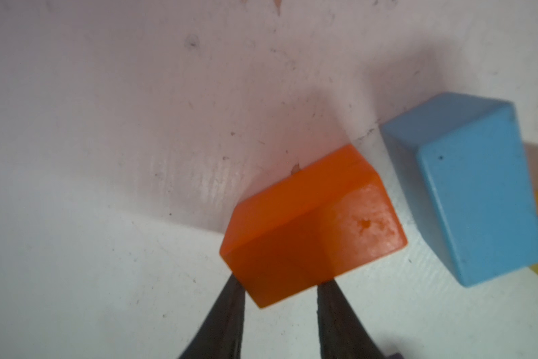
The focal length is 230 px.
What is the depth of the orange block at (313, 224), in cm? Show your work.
Real size ~ 5.5 cm
Endpoints: (228, 264), (385, 191)
Size in the image = sqrt((385 - 228)**2 + (264 - 191)**2) = 173 px
Depth = focal length * real size / size in the image = 230 * 5.5 / 173 = 7.3 cm
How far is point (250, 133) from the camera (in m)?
0.096
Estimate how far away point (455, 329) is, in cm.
12.7
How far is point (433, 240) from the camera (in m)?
0.091
